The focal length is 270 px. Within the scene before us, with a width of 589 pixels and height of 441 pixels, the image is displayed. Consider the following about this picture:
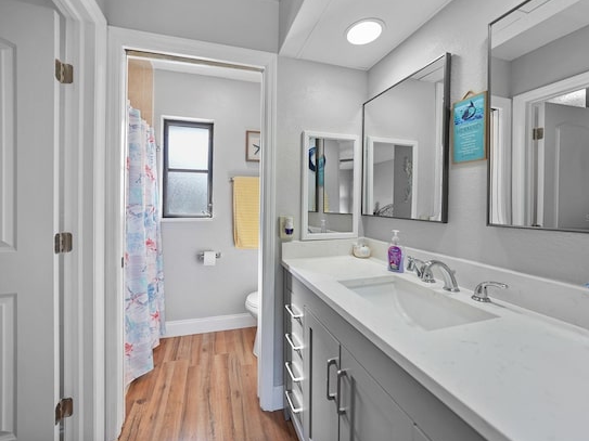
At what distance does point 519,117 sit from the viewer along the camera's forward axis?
0.96 metres

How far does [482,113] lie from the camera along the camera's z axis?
3.52 ft

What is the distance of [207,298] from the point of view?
2467mm

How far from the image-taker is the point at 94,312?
1.18 m

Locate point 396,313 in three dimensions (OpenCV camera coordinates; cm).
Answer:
(45, 42, 123)

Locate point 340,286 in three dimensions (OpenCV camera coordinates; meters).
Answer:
(0.18, 0.27, 1.11)

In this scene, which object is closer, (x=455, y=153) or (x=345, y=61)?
(x=455, y=153)

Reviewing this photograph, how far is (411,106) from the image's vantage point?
1.41 m

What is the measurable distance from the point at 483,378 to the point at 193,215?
2368mm

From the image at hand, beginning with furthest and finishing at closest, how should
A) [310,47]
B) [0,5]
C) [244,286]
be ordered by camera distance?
[244,286], [310,47], [0,5]

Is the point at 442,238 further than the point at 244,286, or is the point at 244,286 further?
the point at 244,286

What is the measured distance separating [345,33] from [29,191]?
164cm

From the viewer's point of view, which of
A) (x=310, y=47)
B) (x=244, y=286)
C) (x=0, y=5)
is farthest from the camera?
(x=244, y=286)

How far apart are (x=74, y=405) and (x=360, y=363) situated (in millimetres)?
1318

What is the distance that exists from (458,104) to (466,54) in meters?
0.20

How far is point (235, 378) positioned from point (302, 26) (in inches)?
85.9

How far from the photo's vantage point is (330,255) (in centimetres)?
170

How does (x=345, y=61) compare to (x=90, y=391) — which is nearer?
(x=90, y=391)

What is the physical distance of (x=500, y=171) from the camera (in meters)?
1.02

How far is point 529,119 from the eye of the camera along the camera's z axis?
93 cm

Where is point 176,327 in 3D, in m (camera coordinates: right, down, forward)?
(-1.09, 0.98, 2.36)

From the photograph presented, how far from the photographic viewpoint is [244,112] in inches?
99.7

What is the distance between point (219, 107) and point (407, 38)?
1.66m
